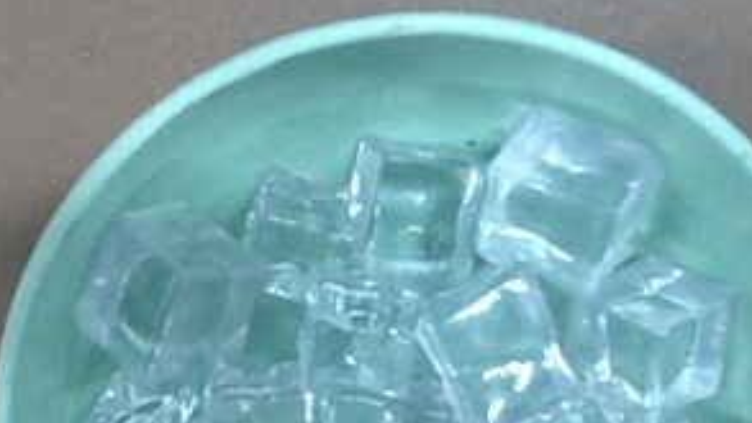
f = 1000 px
If this photo were mirrored side-to-side, on which side of centre would the ice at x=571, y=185 be: left or right?
left

Which vertical edge of the picture, left or right, is nearest to the ice?
right

